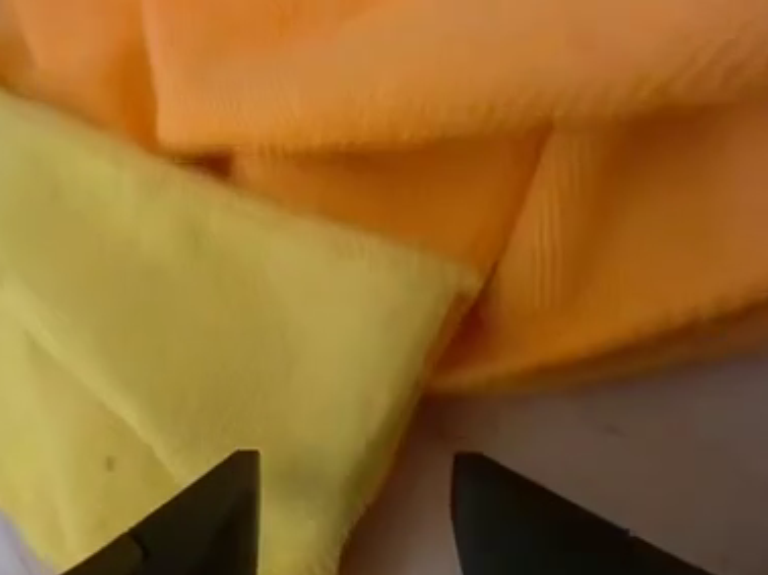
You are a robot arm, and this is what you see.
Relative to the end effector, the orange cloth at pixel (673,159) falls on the right.
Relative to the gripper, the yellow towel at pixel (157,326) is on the left.
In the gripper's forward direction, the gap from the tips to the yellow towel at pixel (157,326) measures 2.1 in.
